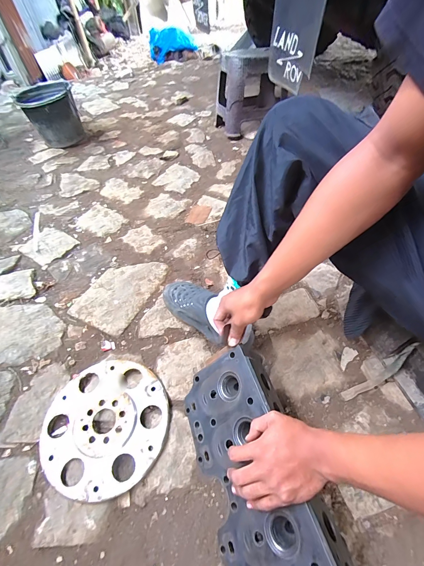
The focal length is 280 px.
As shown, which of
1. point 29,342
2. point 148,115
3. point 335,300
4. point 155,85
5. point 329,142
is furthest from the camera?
point 155,85

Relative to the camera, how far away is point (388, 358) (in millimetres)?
656

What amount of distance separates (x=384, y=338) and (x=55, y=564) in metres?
0.761

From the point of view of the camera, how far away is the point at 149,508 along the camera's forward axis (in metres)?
0.528

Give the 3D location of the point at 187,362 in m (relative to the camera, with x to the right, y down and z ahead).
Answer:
(-0.058, 0.190, 0.680)

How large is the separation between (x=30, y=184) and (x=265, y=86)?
1.267 metres

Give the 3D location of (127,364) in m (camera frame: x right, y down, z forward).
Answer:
(-0.202, 0.196, 0.678)

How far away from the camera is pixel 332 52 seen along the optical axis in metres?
2.136

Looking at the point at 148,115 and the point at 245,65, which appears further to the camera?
the point at 148,115

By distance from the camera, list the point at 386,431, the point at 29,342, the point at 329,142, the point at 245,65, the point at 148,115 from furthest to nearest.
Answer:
1. the point at 148,115
2. the point at 245,65
3. the point at 29,342
4. the point at 386,431
5. the point at 329,142

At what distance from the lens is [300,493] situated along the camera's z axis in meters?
0.376

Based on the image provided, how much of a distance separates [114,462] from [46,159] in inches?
52.02

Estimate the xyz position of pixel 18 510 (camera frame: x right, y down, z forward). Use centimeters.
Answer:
(-36.1, 42.3, 52.7)

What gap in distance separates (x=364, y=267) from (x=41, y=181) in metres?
1.288

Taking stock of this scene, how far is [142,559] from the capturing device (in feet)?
1.605

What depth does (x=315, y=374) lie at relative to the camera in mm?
662

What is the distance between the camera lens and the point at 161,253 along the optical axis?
3.105 ft

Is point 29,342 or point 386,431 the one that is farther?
point 29,342

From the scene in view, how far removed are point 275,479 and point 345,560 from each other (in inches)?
5.61

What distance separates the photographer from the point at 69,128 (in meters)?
1.302

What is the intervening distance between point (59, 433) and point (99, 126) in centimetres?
152.3

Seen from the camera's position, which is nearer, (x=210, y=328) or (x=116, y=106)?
(x=210, y=328)

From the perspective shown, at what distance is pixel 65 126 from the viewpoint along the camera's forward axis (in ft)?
4.215
